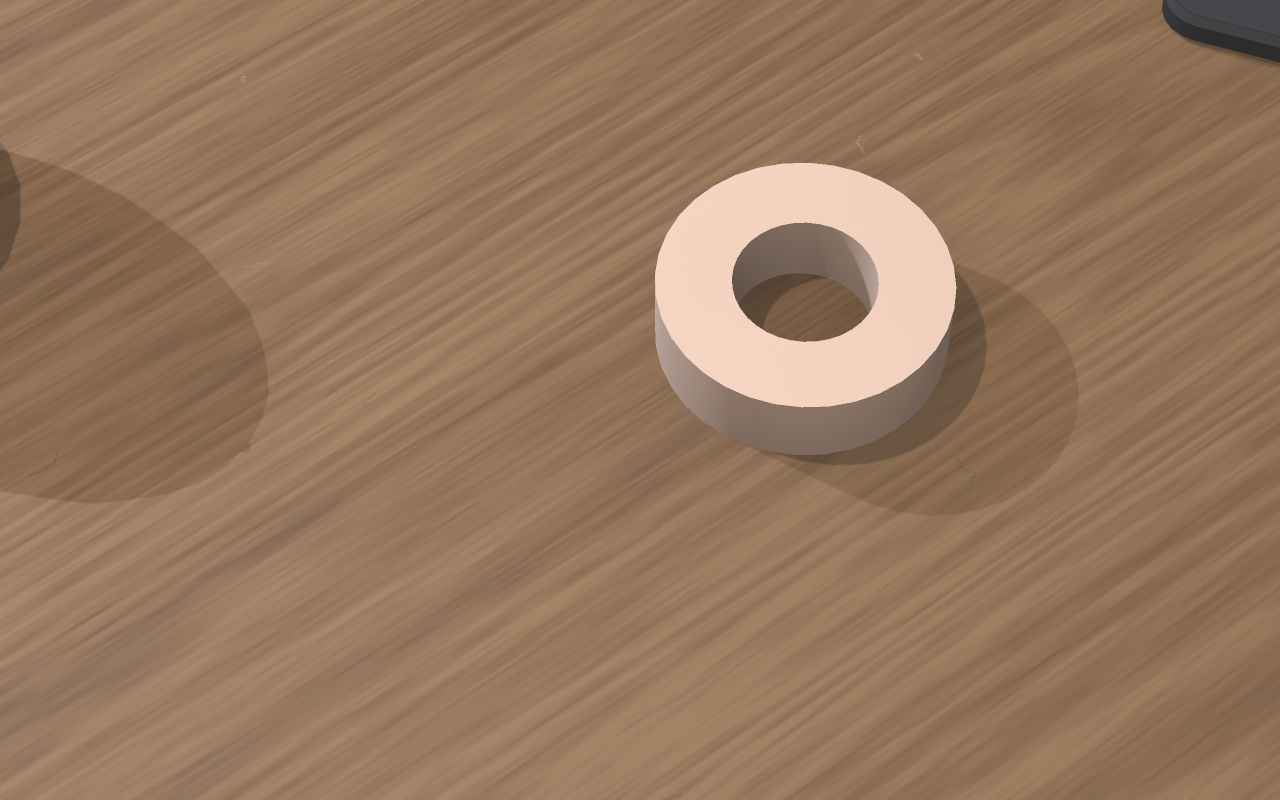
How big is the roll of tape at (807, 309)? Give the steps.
Real size ~ 6.4 cm
Edge pixels: (655, 309), (953, 309)
Size in pixels = 953 - 655 = 298 px
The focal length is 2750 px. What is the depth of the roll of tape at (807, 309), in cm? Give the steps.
Distance = focal length * real size / size in pixels = 2750 * 6.4 / 298 = 59.1 cm
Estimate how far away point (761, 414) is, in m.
0.586
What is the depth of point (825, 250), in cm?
61.4
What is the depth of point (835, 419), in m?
0.585
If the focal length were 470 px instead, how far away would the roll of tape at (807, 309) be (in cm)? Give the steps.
Distance = focal length * real size / size in pixels = 470 * 6.4 / 298 = 10.1 cm
